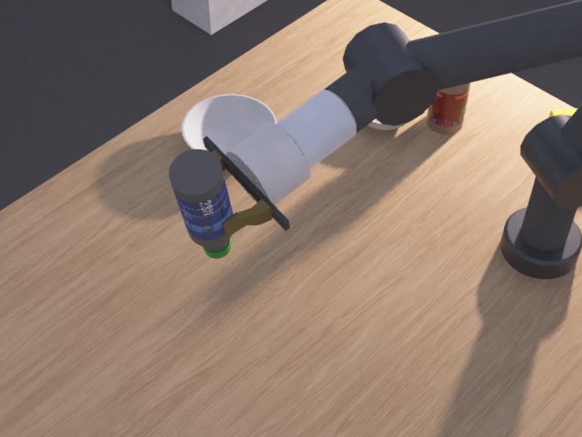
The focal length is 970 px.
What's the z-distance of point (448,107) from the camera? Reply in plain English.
Looks like 134.5 cm.
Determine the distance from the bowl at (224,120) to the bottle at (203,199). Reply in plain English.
About 50.9 cm apart.
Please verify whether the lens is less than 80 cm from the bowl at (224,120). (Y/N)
N
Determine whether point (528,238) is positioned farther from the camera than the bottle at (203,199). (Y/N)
Y
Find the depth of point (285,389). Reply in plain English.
About 110.6 cm.
